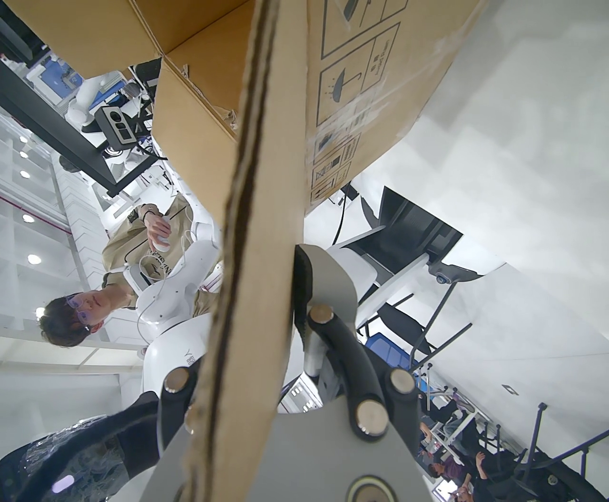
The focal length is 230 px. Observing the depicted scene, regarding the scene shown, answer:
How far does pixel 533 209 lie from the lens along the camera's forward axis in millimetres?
212

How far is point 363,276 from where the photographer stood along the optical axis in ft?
2.027

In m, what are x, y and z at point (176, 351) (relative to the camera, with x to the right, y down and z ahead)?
(-0.217, 0.187, 0.442)

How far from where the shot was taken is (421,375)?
2.151 m

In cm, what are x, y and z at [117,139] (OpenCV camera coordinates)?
(-29.2, -19.4, 37.6)

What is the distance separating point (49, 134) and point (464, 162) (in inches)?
35.38

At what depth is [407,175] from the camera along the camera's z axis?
1.072ft

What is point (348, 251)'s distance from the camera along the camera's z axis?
670 mm

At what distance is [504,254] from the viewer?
0.280 m

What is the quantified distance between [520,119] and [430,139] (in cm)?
9.5

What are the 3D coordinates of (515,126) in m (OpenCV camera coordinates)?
(0.198, -0.112, 0.177)

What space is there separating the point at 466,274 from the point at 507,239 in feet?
2.166

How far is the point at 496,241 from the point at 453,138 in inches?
5.87

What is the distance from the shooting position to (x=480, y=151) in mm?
219

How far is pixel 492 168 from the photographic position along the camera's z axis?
0.220 m

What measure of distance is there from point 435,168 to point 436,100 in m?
0.086

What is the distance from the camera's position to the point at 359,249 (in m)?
0.803
